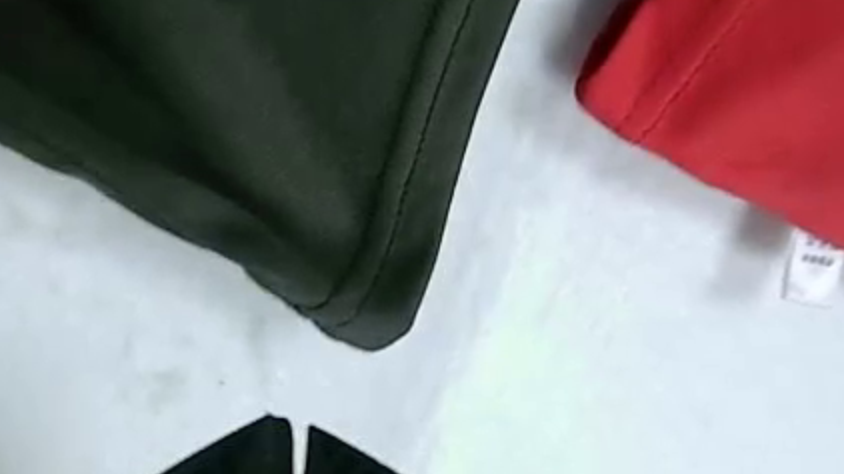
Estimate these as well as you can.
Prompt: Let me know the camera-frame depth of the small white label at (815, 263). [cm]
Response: That's 21.2 cm.

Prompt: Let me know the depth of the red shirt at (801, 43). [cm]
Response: That's 18.1 cm.

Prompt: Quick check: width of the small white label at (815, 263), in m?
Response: Close to 0.013 m.

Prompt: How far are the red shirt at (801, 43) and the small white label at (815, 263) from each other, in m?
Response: It comes to 0.055 m.

